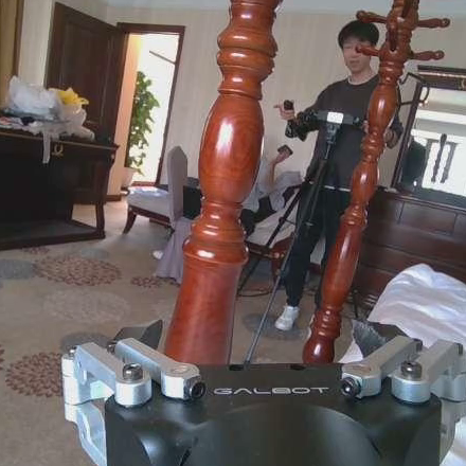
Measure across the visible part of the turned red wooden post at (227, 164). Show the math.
True span ≈ 7.1 cm
Opposite edges: (200, 160), (256, 170)
Apparent span = √((256 − 200)² + (170 − 160)²) = 57 px
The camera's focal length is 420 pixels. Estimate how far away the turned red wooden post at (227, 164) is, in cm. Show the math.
Distance from the camera = focal length × true span / apparent span = 420 × 7.1 / 57 = 52.3 cm
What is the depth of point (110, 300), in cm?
236.5
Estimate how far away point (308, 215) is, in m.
2.249
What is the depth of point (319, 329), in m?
1.395
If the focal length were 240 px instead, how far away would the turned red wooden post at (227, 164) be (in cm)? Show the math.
Distance from the camera = focal length × true span / apparent span = 240 × 7.1 / 57 = 29.9 cm
